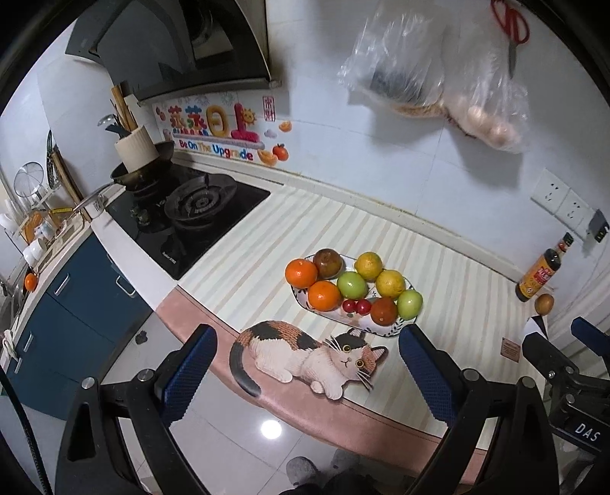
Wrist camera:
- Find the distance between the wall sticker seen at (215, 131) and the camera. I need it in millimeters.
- About 755 mm from the camera.
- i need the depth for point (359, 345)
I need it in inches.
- I'd say 16.9 in.
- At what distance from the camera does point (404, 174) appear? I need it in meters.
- 0.529 m.
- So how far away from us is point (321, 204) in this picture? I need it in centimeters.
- Maybe 69.5 cm.
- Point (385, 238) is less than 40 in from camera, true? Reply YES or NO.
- YES.
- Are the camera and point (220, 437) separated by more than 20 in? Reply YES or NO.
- YES.
